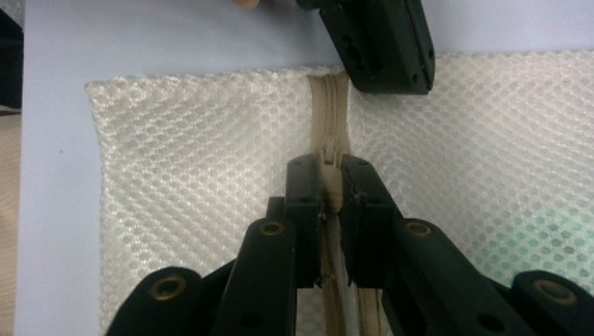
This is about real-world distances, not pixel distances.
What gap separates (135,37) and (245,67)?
4.7 centimetres

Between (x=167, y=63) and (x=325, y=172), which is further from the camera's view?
(x=167, y=63)

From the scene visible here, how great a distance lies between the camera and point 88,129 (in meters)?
0.118

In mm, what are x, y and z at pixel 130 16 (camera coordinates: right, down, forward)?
(-68, -62, 124)

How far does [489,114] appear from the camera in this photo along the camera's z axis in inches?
4.70

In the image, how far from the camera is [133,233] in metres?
0.110

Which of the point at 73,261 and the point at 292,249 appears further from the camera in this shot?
the point at 73,261

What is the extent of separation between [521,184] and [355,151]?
0.070 metres

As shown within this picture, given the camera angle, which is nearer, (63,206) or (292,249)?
(292,249)

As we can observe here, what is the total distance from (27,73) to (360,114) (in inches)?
5.19

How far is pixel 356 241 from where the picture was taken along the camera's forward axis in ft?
0.249

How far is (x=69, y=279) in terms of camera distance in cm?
11.1

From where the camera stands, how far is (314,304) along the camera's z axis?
3.62 inches

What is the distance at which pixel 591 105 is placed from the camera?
0.118 metres

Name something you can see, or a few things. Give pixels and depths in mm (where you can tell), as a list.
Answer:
- zipper tape [329,98]: 98 mm
- white mesh bag [196,182]

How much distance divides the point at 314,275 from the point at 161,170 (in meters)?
0.071

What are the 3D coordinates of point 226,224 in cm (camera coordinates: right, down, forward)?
(-2.6, 2.1, 11.1)

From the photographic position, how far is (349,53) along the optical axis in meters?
0.096
